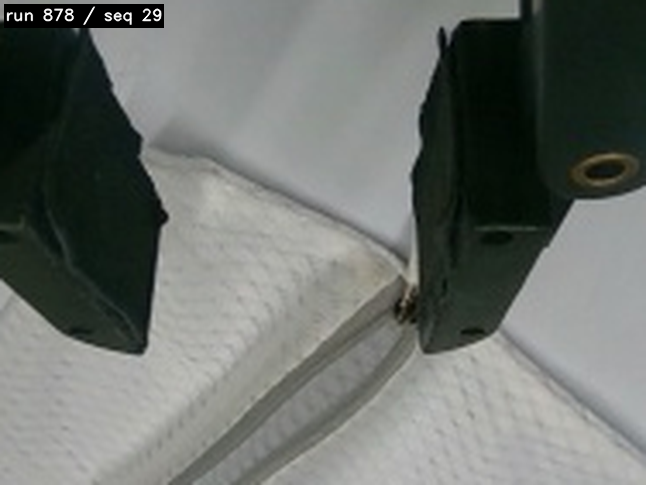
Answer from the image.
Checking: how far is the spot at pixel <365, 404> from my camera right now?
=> About 22.0cm
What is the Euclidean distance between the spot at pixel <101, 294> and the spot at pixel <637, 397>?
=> About 15.9cm
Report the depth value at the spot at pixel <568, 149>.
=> About 7.3cm
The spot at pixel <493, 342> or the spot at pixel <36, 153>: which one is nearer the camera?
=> The spot at pixel <36, 153>
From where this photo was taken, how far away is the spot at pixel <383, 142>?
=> About 17.5cm
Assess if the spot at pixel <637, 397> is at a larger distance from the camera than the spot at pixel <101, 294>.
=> Yes
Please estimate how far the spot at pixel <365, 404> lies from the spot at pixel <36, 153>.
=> About 15.6cm
